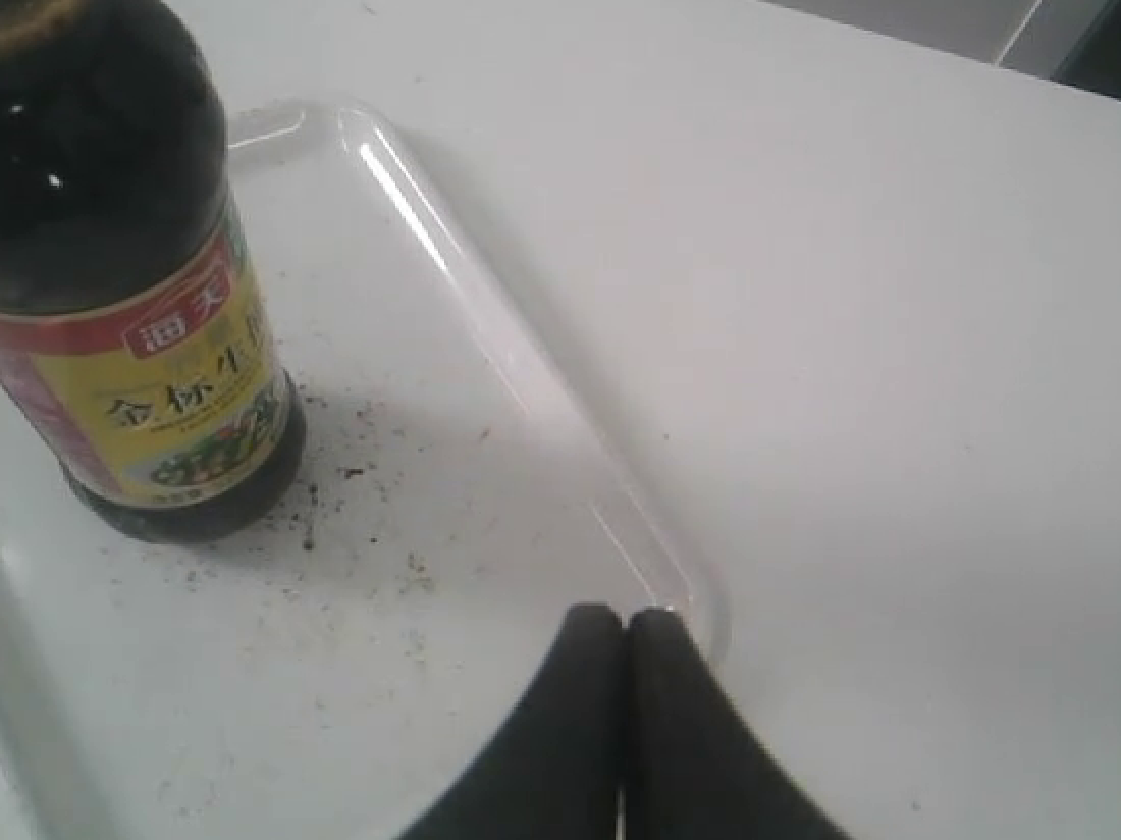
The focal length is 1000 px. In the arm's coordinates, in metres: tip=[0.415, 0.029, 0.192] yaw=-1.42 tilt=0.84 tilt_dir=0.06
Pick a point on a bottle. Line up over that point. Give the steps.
Bottle: at (119, 282)
Where the gripper would land: (535, 835)
Error right in the picture ≈ -0.090 m
Error up in the picture ≈ 0.081 m
Picture right, in the arm's axes = (cos(yaw), sin(yaw)) = (cos(-1.42), sin(-1.42)) = (0.150, -0.989)
Picture up, in the arm's axes = (-sin(yaw), cos(yaw)) = (0.989, 0.150)
Move = error right * picture right + error up * picture up = -0.090 * (0.150, -0.989) + 0.081 * (0.989, 0.150) = (0.067, 0.101) m
Target = tip + move = (0.415, 0.029) + (0.067, 0.101) = (0.482, 0.130) m
Distance to move = sqrt(0.067^2 + 0.101^2) = 0.121 m
Lined up before moving (within 0.02 m)? 0.121 >= 0.02, so no
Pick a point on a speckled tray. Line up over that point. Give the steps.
Speckled tray: at (386, 651)
Where the gripper would land: (535, 835)
Error right in the picture ≈ -0.048 m
Error up in the picture ≈ 0.050 m
Picture right, in the arm's axes = (cos(yaw), sin(yaw)) = (cos(-1.42), sin(-1.42)) = (0.150, -0.989)
Picture up, in the arm's axes = (-sin(yaw), cos(yaw)) = (0.989, 0.150)
Move = error right * picture right + error up * picture up = -0.048 * (0.150, -0.989) + 0.050 * (0.989, 0.150) = (0.042, 0.055) m
Target = tip + move = (0.415, 0.029) + (0.042, 0.055) = (0.457, 0.084) m
Distance to move = sqrt(0.042^2 + 0.055^2) = 0.069 m
Lined up before moving (within 0.02 m)? 0.069 >= 0.02, so no
